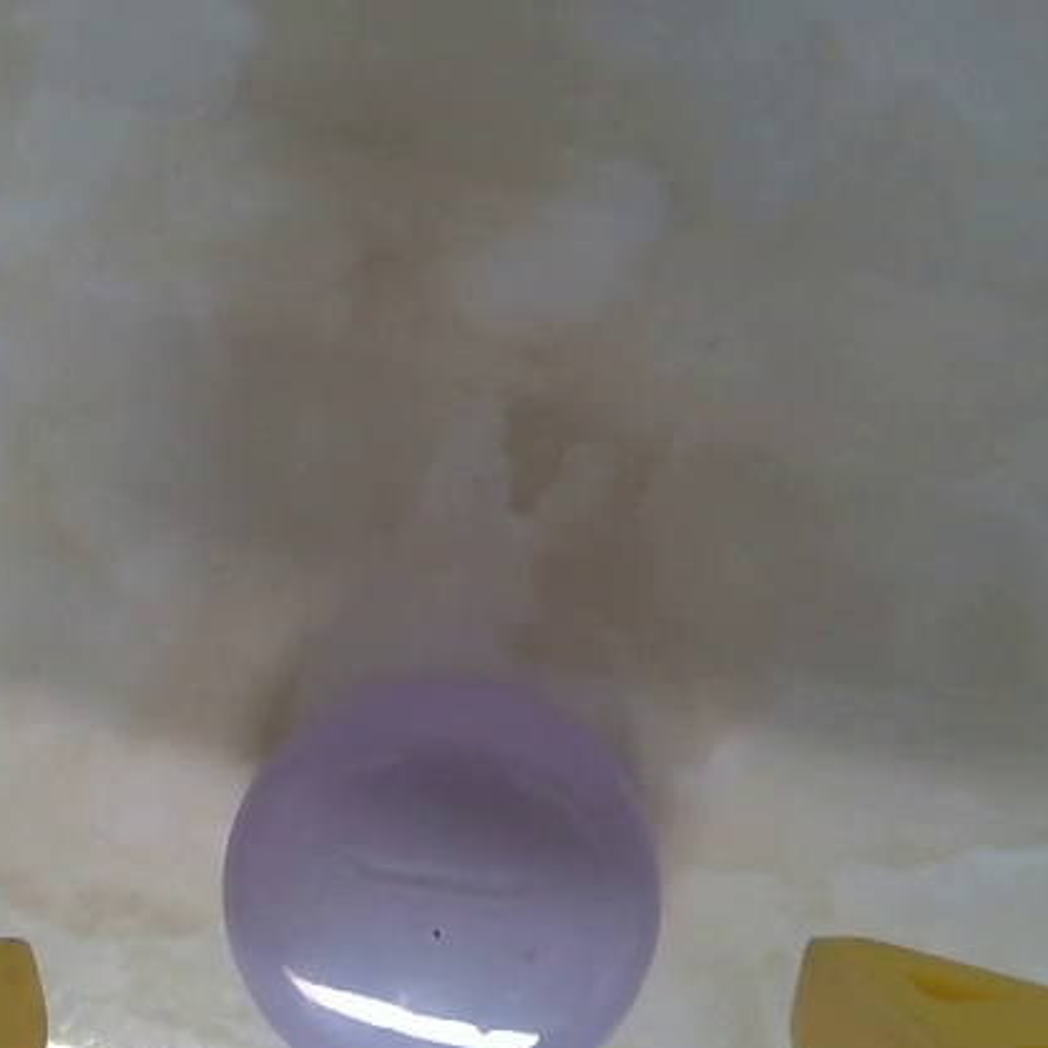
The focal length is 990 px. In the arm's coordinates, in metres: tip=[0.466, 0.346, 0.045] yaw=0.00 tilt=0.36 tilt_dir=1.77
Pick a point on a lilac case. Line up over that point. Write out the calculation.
Lilac case: at (443, 885)
Going straight down, the gripper lands at: (426, 936)
Offset right in the image ≈ 0.002 m
Offset up in the image ≈ 0.005 m
Image right, in the arm's axes = (cos(yaw), sin(yaw)) = (cos(0.00), sin(0.00)) = (1.000, 0.000)
Image up, in the arm's axes = (-sin(yaw), cos(yaw)) = (0.000, 1.000)
Move = offset right · image right + offset up · image up = 0.002 · (1.000, 0.000) + 0.005 · (0.000, 1.000) = (0.002, 0.005) m
Goal = tip + move = (0.466, 0.346) + (0.002, 0.005) = (0.468, 0.351) m
Length of the move = √(0.002² + 0.005²) = 0.005 m
Lined up before moving (within 0.02 m)? 0.005 < 0.02, so yes
